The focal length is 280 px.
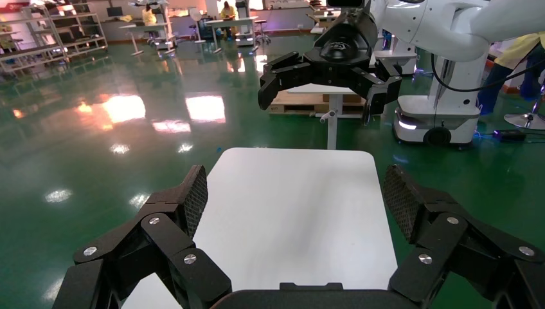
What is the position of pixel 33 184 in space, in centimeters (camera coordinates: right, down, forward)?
(-193.9, 21.4, 223.6)

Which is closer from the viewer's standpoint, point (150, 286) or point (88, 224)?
point (150, 286)

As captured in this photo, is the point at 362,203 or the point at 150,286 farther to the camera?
the point at 362,203

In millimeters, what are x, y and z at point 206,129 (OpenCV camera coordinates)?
(-718, -311, 3021)

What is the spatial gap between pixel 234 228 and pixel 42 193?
86.50 inches

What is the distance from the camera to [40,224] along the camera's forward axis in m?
1.889

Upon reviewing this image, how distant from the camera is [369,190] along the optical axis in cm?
88.4

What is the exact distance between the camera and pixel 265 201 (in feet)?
2.722

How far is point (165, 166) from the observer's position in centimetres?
245.7

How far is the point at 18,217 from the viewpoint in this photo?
1944 mm

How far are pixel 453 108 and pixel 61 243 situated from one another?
293.0cm

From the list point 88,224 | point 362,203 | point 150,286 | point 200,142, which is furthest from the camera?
point 200,142

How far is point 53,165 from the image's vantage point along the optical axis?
246.1 cm

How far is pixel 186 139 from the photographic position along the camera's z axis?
283.3 cm

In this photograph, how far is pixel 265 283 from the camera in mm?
613

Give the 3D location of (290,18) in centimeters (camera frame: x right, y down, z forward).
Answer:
(36.5, -288.6, 576.1)

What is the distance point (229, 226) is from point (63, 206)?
193.5 centimetres

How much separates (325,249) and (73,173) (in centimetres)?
248.7

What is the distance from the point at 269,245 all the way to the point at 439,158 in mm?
1973

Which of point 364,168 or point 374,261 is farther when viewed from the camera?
point 364,168

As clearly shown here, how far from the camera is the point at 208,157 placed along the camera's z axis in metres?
2.573

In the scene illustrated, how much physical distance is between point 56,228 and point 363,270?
6.817ft

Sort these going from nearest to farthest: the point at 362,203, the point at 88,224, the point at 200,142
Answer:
1. the point at 362,203
2. the point at 88,224
3. the point at 200,142
